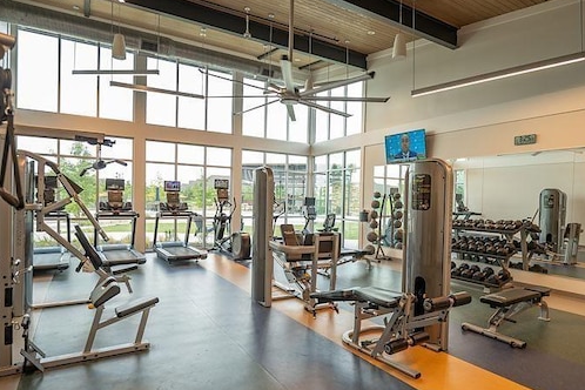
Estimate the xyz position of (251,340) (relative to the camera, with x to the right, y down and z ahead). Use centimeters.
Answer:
(-42, 153, 387)

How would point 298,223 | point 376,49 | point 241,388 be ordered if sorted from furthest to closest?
point 298,223, point 376,49, point 241,388

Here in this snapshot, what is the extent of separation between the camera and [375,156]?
32.6 feet

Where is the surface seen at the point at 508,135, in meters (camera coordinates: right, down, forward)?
(4.00, -1.09, 6.93)

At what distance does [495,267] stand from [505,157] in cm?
209

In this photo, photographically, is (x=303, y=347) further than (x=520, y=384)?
Yes

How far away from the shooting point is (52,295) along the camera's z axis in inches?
212

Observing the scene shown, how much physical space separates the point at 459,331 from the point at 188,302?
3548 mm

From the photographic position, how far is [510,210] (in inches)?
282

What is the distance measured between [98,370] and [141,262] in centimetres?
369

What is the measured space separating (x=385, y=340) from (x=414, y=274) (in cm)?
95

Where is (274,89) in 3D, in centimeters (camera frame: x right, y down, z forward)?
(-28, -161, 582)

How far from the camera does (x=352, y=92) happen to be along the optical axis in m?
11.1

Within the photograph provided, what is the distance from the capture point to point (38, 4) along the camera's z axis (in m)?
8.05

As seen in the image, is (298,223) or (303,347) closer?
(303,347)

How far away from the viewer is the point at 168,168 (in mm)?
10367

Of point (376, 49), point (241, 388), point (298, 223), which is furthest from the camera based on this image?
point (298, 223)

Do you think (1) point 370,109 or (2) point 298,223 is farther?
(2) point 298,223

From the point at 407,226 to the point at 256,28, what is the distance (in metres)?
5.65

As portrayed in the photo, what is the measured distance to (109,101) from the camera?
9.54 meters

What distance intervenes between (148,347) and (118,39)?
5441 millimetres

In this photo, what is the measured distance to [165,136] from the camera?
10.2 m

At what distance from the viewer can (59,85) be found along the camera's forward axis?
9.06 metres
